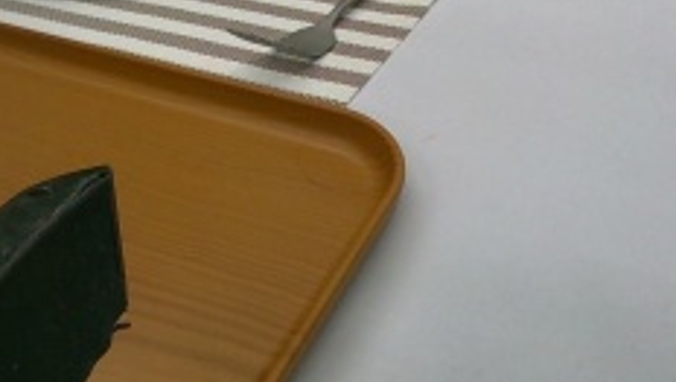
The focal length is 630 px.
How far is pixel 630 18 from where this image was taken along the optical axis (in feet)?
0.957

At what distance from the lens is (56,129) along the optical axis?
0.780ft

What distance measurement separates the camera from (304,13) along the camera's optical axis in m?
0.310

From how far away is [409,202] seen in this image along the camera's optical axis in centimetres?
20.4

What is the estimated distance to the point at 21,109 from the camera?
25.0 centimetres

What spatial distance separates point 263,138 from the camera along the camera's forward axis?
22.8cm

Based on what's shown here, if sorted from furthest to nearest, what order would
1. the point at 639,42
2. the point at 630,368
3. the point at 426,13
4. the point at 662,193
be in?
1. the point at 426,13
2. the point at 639,42
3. the point at 662,193
4. the point at 630,368

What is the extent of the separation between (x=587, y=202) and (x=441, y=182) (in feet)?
0.153

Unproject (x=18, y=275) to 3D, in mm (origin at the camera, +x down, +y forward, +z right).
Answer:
(9, 67, -33)

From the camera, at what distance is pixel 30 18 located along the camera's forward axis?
31.8 centimetres

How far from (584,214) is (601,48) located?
0.112 metres

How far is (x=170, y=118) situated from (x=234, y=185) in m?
0.050

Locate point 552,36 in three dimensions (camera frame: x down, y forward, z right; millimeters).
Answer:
(-71, 282, 98)

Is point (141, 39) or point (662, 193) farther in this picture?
point (141, 39)

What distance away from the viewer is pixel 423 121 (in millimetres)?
237

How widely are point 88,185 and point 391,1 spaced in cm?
26.0

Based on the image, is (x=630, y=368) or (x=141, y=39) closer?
(x=630, y=368)

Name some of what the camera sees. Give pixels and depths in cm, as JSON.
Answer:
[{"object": "fork", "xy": [307, 45], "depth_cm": 28.1}]
